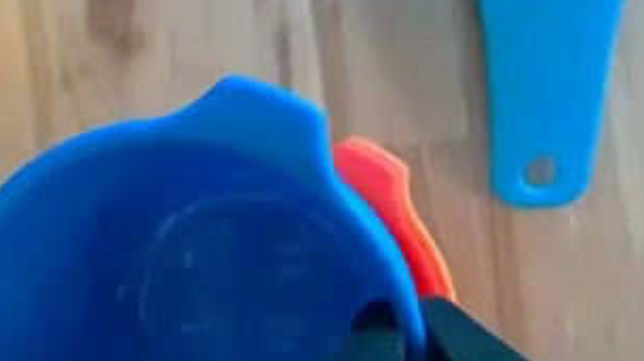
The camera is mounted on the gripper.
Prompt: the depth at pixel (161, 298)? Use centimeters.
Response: around 13.6cm

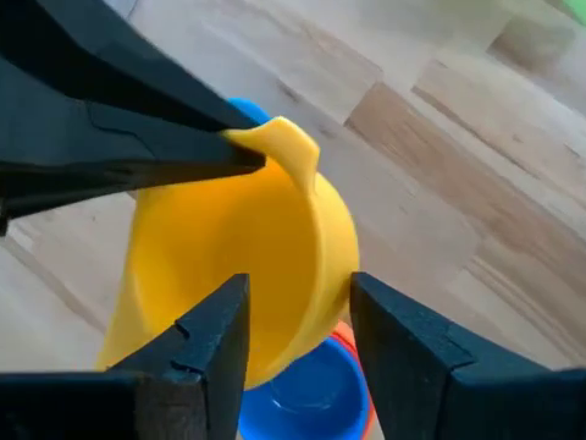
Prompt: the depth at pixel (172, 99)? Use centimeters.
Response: around 10.0cm

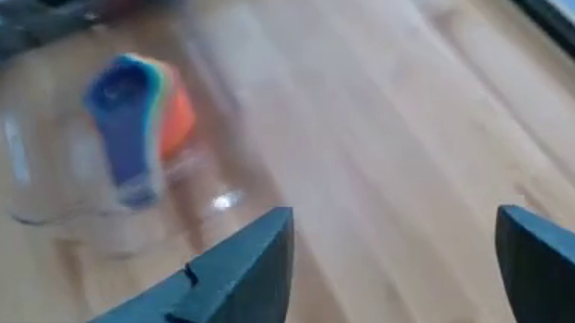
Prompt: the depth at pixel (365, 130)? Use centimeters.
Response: around 45.2cm

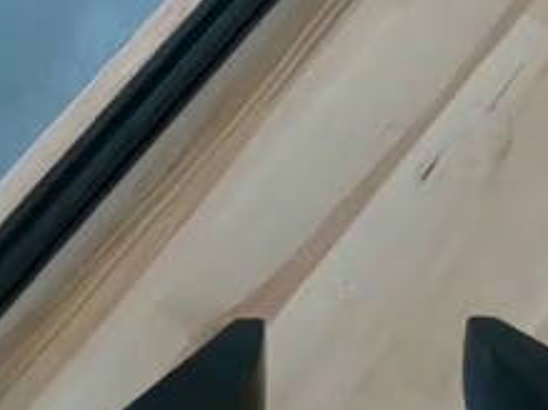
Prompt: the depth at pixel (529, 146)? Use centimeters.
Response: around 35.4cm

